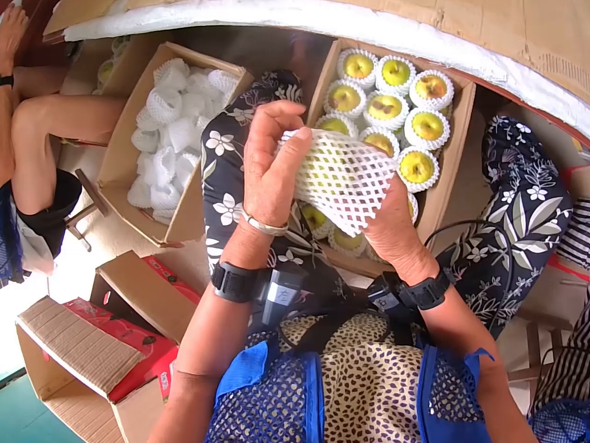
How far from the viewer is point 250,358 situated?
0.854 ft

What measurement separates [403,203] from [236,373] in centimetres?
23.7

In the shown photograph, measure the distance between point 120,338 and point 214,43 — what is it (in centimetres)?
86.2

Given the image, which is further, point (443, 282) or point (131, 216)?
point (131, 216)

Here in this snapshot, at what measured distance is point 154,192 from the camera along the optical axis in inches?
24.70

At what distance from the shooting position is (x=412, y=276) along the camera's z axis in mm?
283

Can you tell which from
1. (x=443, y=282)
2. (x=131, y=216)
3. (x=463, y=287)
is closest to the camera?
(x=443, y=282)

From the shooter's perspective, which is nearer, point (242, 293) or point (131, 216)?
point (242, 293)

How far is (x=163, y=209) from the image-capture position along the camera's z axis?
0.636m

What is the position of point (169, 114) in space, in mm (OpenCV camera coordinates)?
(-276, -227, 552)

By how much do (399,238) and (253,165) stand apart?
0.155m

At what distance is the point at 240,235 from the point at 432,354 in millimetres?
215

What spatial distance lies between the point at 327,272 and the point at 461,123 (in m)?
0.347

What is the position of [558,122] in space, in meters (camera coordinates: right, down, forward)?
(0.357, -0.144, 0.256)

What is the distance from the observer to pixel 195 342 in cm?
27.7

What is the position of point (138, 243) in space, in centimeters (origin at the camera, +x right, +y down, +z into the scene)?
(-54.8, 7.0, 89.3)

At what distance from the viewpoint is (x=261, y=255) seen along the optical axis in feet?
0.926

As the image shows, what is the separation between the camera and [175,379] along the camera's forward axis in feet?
0.894

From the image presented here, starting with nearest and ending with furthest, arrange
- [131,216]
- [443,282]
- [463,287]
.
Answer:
1. [443,282]
2. [463,287]
3. [131,216]

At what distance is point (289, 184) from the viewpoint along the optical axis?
0.248 meters

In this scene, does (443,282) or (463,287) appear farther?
(463,287)

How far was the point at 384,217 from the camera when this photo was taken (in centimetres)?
26.4

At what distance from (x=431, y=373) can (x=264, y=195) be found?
213mm
